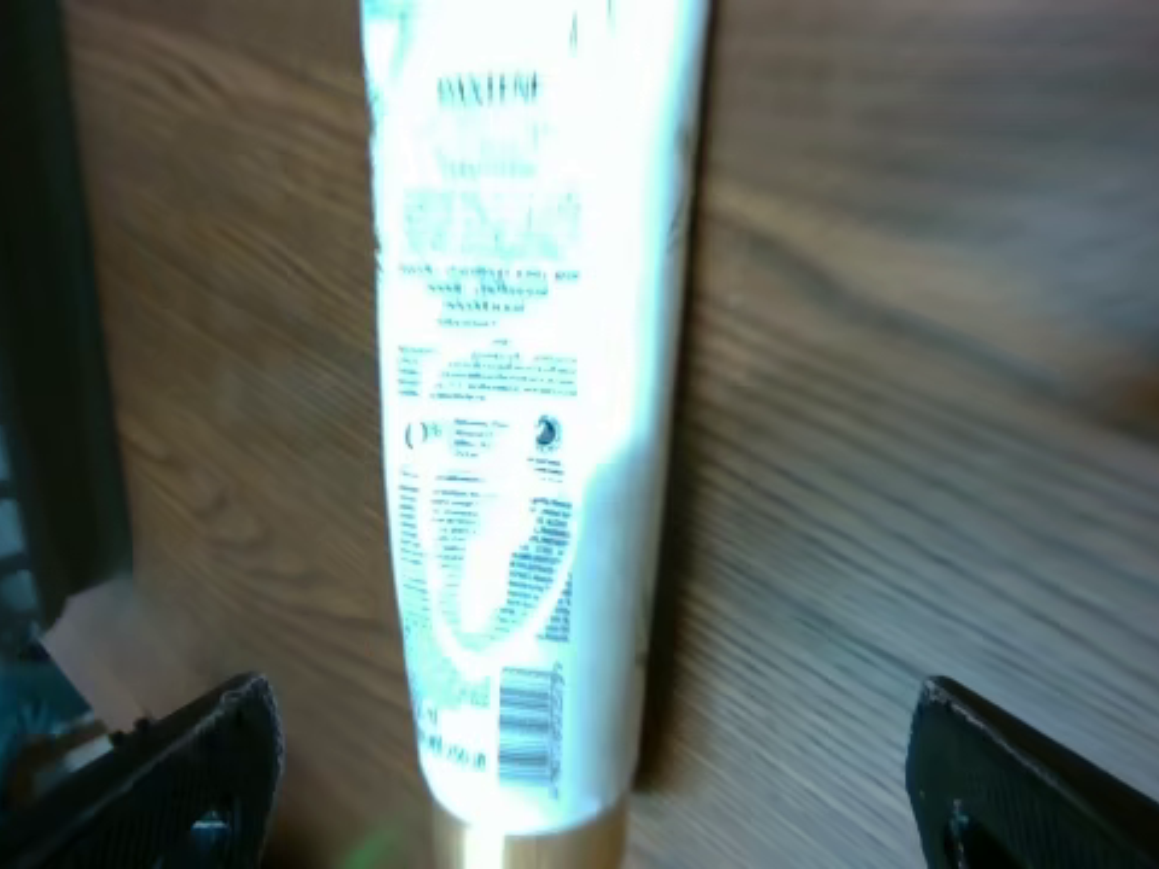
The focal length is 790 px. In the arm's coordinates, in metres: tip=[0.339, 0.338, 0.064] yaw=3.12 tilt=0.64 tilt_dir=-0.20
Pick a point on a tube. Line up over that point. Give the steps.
Tube: pixel (534, 92)
Where the gripper would land: (820, 511)
Gap right in the picture ≈ -0.051 m
Gap up in the picture ≈ 0.076 m
Picture right, in the arm's axes = (cos(yaw), sin(yaw)) = (cos(3.12), sin(3.12)) = (-1.000, 0.022)
Picture up, in the arm's axes = (-sin(yaw), cos(yaw)) = (-0.022, -1.000)
Move = gap right · picture right + gap up · picture up = -0.051 · (-1.000, 0.022) + 0.076 · (-0.022, -1.000) = (0.049, -0.077) m
Target = tip + move = (0.339, 0.338) + (0.049, -0.077) = (0.388, 0.261) m
Length of the move = √(0.049² + (-0.077)²) = 0.091 m
Lined up before the move (within 0.02 m)? 0.091 ≥ 0.02, so no
